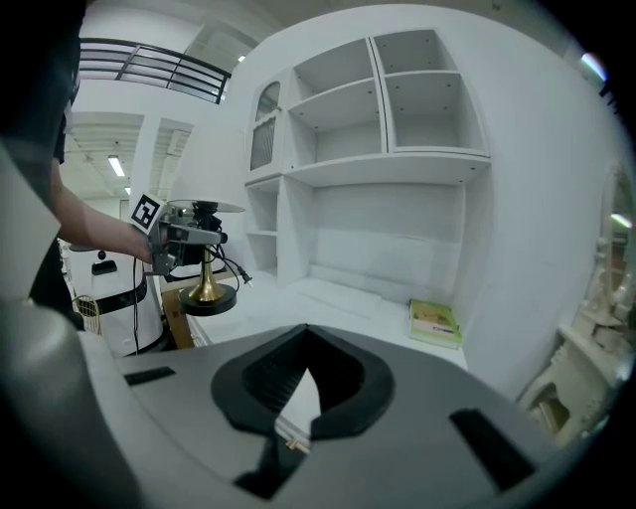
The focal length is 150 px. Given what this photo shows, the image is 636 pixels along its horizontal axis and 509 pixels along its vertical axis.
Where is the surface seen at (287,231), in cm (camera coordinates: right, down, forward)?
(-12.9, -10.1, 64.9)

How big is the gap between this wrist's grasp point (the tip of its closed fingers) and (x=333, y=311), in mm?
426

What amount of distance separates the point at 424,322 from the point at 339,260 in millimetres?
460

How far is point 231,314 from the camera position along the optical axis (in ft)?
1.414

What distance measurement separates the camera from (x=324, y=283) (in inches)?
28.65

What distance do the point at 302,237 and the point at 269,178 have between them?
1.032 ft

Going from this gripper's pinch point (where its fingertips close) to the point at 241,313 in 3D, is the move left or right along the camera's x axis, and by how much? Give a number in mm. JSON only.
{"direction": "left", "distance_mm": 239}

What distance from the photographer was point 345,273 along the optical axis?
720mm

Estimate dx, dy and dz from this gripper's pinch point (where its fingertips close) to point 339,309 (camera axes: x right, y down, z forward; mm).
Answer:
(87, 145, 407)

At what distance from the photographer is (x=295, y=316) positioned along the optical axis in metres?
0.462

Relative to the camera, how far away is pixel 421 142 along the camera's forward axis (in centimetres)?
44.9

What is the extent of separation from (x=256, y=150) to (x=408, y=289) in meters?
0.945

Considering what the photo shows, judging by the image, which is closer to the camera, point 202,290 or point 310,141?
point 202,290

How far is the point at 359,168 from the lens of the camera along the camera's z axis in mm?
451

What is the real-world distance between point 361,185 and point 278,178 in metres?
0.364

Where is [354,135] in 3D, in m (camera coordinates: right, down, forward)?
(0.175, -0.555, 0.588)

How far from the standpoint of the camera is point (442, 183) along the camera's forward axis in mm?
440

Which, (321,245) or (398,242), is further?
(321,245)

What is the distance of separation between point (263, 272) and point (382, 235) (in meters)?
0.652

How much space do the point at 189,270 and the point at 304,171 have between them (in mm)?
1032

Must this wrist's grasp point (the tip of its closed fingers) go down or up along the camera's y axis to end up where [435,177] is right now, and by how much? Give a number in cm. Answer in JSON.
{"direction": "up", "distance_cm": 31.7}

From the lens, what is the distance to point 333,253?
0.760 meters

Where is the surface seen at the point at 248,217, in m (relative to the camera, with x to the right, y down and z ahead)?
(-0.364, -0.197, 0.753)

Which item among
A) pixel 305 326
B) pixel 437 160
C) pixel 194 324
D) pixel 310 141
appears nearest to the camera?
pixel 305 326

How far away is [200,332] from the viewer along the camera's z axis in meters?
0.386

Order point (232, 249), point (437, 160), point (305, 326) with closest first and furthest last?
point (305, 326) < point (437, 160) < point (232, 249)
